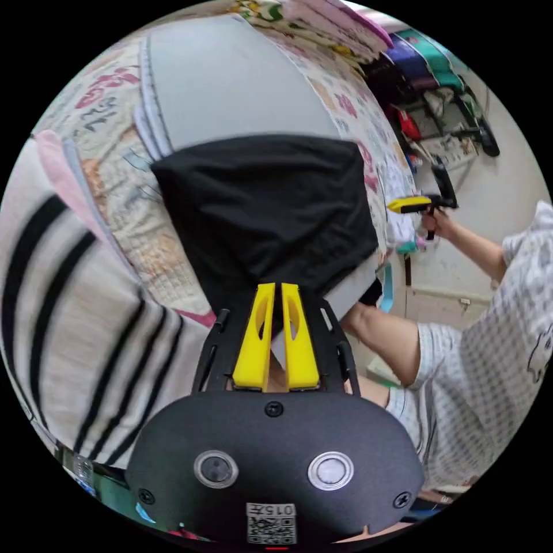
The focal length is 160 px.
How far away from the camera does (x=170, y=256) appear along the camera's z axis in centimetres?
28.8

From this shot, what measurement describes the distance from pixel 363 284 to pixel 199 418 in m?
0.70

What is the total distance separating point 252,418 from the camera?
0.04 meters

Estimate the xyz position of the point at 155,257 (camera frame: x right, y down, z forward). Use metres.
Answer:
(-0.250, -0.050, 0.271)

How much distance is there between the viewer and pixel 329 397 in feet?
0.16

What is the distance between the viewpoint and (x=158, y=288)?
11.13 inches

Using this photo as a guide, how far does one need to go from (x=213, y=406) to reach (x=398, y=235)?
1.10 meters

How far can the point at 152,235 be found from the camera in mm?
262

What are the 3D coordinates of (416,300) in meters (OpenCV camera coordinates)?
(3.287, 0.450, 2.991)

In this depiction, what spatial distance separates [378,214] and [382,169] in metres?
0.29

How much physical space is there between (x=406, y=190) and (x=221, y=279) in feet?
5.00

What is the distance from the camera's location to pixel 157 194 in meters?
0.25

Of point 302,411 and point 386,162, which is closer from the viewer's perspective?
point 302,411

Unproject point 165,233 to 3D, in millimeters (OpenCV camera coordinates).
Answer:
(-231, -99, 277)

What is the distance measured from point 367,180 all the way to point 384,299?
145.6 centimetres

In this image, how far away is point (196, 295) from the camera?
1.050ft

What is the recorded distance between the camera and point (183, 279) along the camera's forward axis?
0.30 m

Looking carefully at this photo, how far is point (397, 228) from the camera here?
0.79 m

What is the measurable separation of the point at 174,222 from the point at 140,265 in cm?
11.2

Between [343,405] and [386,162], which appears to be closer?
[343,405]

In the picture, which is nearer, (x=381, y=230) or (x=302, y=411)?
(x=302, y=411)
